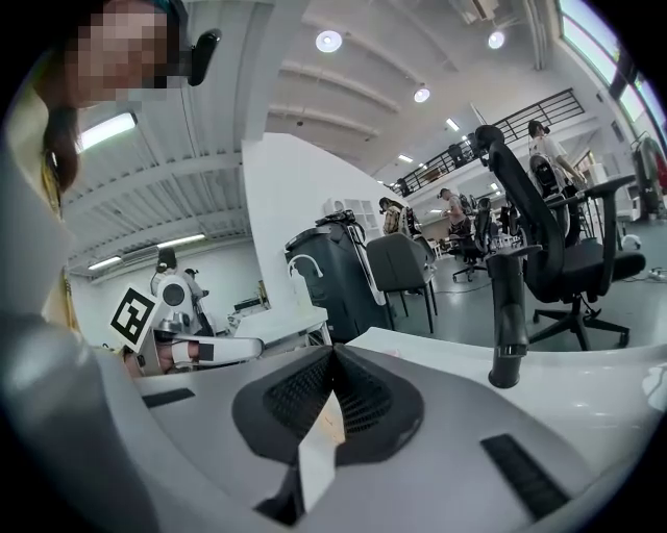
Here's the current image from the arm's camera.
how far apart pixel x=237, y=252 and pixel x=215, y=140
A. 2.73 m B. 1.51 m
A
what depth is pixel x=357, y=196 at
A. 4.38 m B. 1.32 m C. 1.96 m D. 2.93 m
D
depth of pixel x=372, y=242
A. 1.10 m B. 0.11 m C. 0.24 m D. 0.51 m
A
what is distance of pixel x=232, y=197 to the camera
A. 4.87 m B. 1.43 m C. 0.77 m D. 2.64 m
D
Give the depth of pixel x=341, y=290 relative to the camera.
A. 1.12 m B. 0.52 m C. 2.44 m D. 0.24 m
A
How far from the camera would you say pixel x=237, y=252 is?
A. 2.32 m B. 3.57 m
B
